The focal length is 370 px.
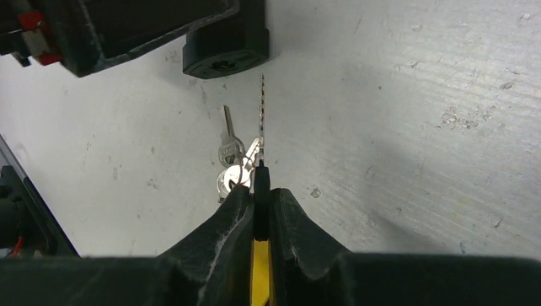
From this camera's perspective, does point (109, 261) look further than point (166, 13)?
No

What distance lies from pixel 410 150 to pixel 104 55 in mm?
128

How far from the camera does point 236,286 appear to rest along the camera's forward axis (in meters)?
0.084

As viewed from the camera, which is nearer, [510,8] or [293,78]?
[510,8]

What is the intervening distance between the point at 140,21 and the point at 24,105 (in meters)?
0.453

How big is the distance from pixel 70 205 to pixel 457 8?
395 mm

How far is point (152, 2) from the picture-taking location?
144mm

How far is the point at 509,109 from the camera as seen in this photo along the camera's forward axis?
0.446ft

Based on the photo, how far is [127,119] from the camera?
1.030 ft

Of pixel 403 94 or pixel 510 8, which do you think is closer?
pixel 510 8

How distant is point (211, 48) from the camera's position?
20.1 centimetres

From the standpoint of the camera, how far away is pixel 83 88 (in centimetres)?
37.4

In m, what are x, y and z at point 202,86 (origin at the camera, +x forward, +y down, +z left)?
(0.250, -0.046, 0.046)

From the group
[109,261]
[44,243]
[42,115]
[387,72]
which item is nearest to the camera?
[109,261]

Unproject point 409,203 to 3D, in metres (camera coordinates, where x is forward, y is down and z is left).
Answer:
(0.159, 0.022, -0.060)

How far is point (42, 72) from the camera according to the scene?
0.452m

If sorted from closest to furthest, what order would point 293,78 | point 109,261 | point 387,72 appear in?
1. point 109,261
2. point 387,72
3. point 293,78

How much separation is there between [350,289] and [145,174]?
0.927 feet

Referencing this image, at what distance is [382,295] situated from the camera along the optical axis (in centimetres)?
3.2

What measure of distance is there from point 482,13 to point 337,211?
0.345 ft

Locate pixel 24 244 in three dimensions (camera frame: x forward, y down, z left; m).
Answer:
(0.443, 0.113, 0.301)

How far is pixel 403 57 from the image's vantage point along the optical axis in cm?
16.2

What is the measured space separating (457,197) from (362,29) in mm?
87
